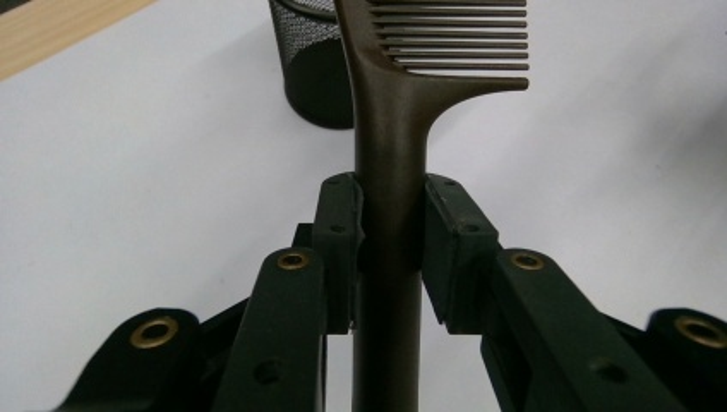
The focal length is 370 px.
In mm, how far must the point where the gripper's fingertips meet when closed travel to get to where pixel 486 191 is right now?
162

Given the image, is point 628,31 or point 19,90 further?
point 628,31

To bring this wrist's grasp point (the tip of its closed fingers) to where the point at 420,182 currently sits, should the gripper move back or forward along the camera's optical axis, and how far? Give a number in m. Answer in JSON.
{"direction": "back", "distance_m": 0.022}

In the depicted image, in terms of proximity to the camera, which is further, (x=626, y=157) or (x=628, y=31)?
(x=628, y=31)

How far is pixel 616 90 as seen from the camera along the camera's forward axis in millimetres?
296

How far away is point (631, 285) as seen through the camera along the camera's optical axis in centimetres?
23.4

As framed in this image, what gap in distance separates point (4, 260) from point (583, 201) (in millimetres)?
370

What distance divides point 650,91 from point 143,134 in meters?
0.390

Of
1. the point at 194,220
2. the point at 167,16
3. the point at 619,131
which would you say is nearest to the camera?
the point at 194,220

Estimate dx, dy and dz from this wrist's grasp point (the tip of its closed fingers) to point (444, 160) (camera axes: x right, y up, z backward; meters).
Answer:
(0.048, 0.034, -0.152)

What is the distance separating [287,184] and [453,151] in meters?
0.119

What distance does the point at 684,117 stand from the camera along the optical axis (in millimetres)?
289

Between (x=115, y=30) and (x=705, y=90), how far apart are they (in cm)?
48.0

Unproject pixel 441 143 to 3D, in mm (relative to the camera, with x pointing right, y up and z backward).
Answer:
(56, 45, -269)

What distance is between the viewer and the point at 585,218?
9.88 inches

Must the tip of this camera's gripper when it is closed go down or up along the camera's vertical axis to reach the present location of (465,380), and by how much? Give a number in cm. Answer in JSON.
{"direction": "down", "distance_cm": 9.6}

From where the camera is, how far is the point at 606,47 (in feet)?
1.032

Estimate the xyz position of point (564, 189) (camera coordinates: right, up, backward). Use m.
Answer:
(0.141, 0.012, -0.259)

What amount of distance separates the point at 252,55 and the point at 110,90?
0.107 metres

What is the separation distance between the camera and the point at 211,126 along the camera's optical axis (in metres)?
0.265

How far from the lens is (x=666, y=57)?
31.3 cm

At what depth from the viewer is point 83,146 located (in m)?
0.254

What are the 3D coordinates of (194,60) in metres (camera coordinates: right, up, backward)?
(-0.132, 0.113, -0.288)

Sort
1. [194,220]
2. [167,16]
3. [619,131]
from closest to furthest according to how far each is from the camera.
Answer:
[194,220] → [619,131] → [167,16]

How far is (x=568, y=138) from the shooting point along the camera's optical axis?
0.906 ft

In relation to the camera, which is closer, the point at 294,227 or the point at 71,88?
the point at 294,227

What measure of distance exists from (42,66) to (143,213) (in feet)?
0.514
